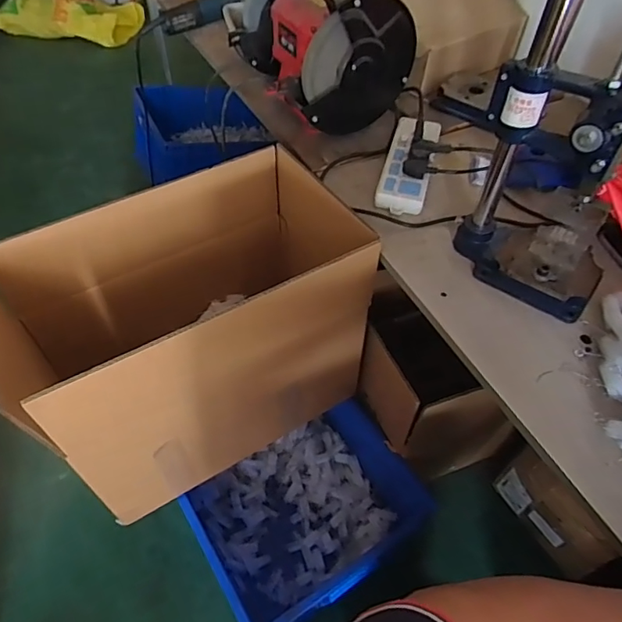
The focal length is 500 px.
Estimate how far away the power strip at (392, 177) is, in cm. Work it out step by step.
Endpoints: (416, 120), (393, 214)
Actual size ≈ 16.7 cm
Size in pixels = √((416 − 393)² + (214 − 120)²) = 97 px
Distance from the camera = focal length × actual size / size in pixels = 500 × 16.7 / 97 = 86.1 cm
